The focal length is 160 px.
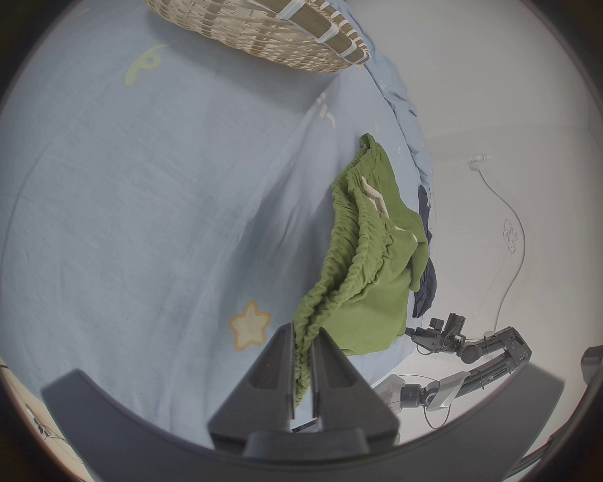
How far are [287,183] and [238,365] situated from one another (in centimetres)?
15.3

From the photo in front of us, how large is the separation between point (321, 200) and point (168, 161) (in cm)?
13.5

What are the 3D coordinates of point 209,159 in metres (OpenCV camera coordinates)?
(-0.061, -0.054, 0.092)

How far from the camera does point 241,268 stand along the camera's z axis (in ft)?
0.35

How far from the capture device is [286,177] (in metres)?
0.14

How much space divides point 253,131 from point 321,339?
0.15 metres

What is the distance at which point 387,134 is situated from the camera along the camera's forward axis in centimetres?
36.5

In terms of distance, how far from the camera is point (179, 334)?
0.08 meters

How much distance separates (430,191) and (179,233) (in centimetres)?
149.0

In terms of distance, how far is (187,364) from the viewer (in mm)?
75

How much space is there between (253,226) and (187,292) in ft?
0.20

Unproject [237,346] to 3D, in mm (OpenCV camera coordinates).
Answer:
(-46, 77, 101)

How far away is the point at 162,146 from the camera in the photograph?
7.1cm

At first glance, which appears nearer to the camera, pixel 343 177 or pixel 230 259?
pixel 230 259

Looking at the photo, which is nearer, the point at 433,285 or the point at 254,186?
the point at 254,186

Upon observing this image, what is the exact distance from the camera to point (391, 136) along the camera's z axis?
0.40m

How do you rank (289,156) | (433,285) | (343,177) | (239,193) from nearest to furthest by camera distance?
(239,193) < (289,156) < (343,177) < (433,285)

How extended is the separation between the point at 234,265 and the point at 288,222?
57 mm

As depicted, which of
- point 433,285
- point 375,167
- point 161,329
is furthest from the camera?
point 433,285

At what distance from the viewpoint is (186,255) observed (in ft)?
0.28

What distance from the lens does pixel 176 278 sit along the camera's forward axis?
0.260 ft

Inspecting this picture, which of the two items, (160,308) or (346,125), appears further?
(346,125)

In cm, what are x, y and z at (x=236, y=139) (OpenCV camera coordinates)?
(-4.8, -7.5, 10.4)
